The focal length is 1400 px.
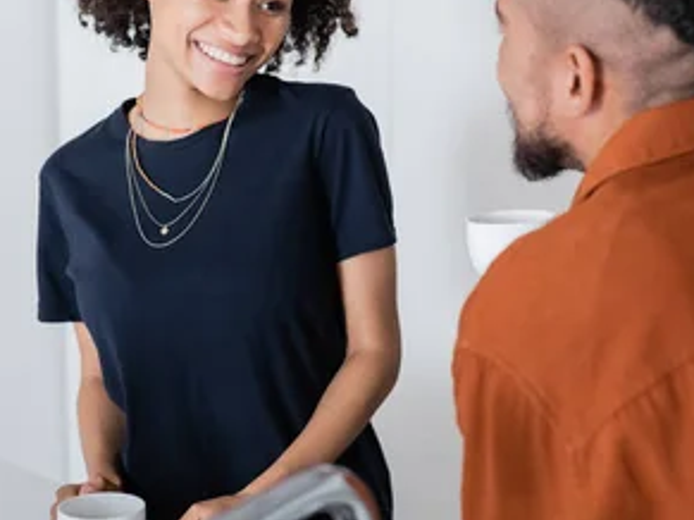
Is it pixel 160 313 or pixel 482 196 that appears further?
pixel 482 196

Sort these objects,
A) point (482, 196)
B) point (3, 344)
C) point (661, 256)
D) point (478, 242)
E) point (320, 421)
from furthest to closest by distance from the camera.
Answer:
point (3, 344), point (482, 196), point (478, 242), point (320, 421), point (661, 256)

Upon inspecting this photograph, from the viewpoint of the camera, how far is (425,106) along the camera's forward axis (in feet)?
8.26

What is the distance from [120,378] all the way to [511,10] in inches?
28.9

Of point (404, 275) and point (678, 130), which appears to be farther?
point (404, 275)

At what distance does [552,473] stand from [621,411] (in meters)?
0.09

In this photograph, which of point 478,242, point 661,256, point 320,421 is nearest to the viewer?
point 661,256

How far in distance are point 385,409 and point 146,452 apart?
101 cm

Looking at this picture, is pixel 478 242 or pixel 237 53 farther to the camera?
pixel 478 242

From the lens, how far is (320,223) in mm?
1728

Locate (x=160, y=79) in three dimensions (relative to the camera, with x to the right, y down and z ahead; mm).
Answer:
(-236, -229, 1784)

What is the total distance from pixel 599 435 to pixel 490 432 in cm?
10

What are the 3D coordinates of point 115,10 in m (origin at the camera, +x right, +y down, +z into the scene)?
(-0.32, -0.34, 1.94)

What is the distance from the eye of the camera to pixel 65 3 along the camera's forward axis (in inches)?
128

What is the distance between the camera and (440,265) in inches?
100

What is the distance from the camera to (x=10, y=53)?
322 centimetres

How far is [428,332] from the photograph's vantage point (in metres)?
2.59

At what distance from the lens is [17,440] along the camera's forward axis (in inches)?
132

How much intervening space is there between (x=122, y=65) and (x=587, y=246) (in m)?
2.23

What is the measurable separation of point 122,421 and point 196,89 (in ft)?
1.40

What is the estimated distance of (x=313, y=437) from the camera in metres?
1.62

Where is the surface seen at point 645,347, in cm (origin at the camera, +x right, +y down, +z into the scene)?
(21, 6, 98)

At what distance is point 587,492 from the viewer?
1.01 metres
